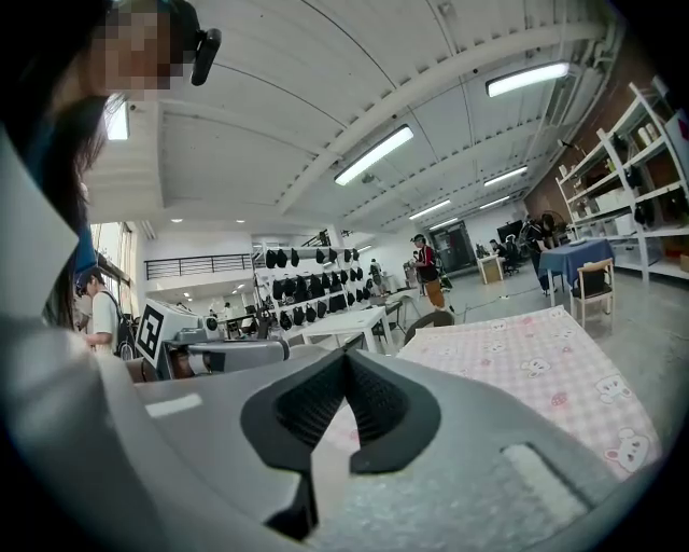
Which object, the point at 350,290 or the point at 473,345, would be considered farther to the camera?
the point at 350,290

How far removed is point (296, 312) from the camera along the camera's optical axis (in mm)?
2076

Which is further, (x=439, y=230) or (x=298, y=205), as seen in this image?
(x=439, y=230)

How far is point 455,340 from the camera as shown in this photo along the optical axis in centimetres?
58.4

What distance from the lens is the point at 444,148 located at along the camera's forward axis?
210.1cm

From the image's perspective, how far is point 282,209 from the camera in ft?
8.84

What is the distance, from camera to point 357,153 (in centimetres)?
204.1

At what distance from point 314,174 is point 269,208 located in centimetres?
121.9

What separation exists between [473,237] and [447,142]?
3806 millimetres

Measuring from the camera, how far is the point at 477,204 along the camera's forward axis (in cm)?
418.5

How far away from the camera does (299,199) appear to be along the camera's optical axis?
2931 millimetres

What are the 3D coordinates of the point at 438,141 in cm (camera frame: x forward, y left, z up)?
(194.4, -148.8, 202.5)

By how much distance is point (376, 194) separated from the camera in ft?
11.10

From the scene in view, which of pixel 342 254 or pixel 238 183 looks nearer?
pixel 238 183

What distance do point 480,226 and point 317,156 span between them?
5.36 meters

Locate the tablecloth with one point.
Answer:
(522, 356)

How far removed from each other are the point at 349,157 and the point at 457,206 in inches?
169.37

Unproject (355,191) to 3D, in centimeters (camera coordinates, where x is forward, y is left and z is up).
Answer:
(309.2, -23.6, 160.1)
